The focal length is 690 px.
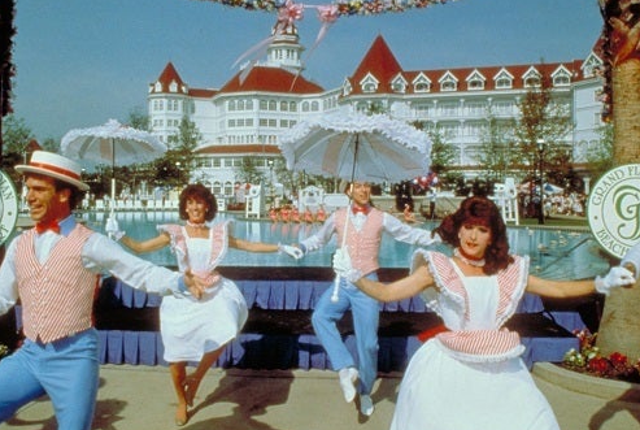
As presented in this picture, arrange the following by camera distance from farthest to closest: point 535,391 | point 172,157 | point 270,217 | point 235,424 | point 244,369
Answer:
point 172,157
point 270,217
point 244,369
point 235,424
point 535,391

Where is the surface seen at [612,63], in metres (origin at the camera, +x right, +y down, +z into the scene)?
(3.10, -1.61, 7.30)

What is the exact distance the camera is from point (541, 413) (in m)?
3.52

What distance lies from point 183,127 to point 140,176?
9.88 m

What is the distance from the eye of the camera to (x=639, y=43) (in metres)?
7.15

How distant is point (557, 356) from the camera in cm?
752

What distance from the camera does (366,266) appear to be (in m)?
6.89

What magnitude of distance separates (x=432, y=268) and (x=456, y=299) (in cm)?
22

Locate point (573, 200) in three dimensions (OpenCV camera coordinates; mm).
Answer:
(17734, -1001, 48345)

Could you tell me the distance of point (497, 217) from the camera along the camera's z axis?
3890 mm

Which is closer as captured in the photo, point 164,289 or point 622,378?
point 164,289

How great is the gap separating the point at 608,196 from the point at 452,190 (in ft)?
137

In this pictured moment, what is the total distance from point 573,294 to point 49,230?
2993mm

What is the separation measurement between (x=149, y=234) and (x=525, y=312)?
20987 millimetres

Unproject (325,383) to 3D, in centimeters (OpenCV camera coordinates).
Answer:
(5, 174, 714)

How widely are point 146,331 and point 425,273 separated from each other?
4.87m

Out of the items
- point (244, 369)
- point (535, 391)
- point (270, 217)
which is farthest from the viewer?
point (270, 217)

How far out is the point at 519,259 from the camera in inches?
156

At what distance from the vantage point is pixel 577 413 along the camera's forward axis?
606cm

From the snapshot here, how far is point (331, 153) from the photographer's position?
25.1ft

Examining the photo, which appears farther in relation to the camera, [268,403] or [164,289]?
[268,403]

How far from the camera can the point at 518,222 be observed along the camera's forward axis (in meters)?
33.1

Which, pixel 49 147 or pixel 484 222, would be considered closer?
pixel 484 222
